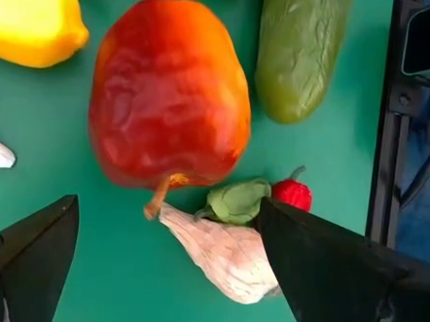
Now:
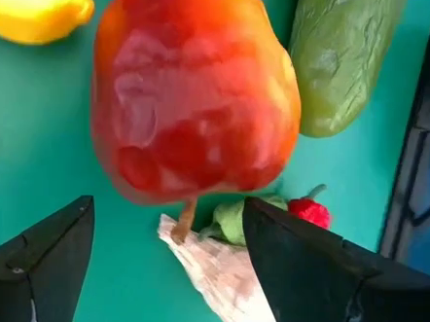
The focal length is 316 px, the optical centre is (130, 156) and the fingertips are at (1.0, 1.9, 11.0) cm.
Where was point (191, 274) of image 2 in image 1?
[190, 251]
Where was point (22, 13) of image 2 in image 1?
[33, 43]
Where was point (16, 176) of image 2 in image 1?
[35, 175]
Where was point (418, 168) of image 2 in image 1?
[398, 149]
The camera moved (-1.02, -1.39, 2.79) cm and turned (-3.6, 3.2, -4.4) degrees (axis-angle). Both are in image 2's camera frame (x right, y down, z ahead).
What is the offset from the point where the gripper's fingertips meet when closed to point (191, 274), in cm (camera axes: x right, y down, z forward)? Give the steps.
Match in image 1: (190, 251)
Lens distortion: small
Corrected for the turn = (190, 251) rotated by (3.6, -3.2, 4.4) degrees = (165, 233)
Parallax in y = 233 - 274 = -41 px
Pixels from centre = 233 - 156 = 77 px
Depth = (focal length · move down - pixels from centre · move ahead) / parallax = (316 · (-1.39) - 77 · 2.79) / (-41) = (-439.24 - 214.83) / (-41) = -654.07 / (-41) = 16.0 cm
Right of the camera = (x - centre x) · depth / focal length = (191 - 130) · 16.0 / 316 = 3.1 cm
Down from the camera = (y - centre y) · depth / focal length = (274 - 156) · 16.0 / 316 = 6.0 cm
Offset = (right, down, depth) - fingertips = (3.1, 6.0, 16.0) - (1.0, 1.9, 11.0) = (2.1, 4.1, 5.0) cm
Between the fingers? no
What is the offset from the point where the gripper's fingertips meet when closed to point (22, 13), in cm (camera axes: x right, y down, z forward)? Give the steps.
Match in image 1: (33, 43)
Lens distortion: small
Corrected for the turn = (33, 43) rotated by (3.6, -3.2, 4.4) degrees = (21, 9)
Parallax in y = 9 - 13 = -4 px, too small to triangulate
Estimated depth ≈ 10.5 cm
Right of the camera = (x - centre x) · depth / focal length = (22 - 130) · 10.5 / 316 = -3.6 cm
Down from the camera = (y - centre y) · depth / focal length = (13 - 156) · 10.5 / 316 = -4.8 cm
Offset = (right, down, depth) - fingertips = (-3.6, -4.8, 10.5) - (1.0, 1.9, 11.0) = (-4.6, -6.7, -0.5) cm
Between the fingers? no
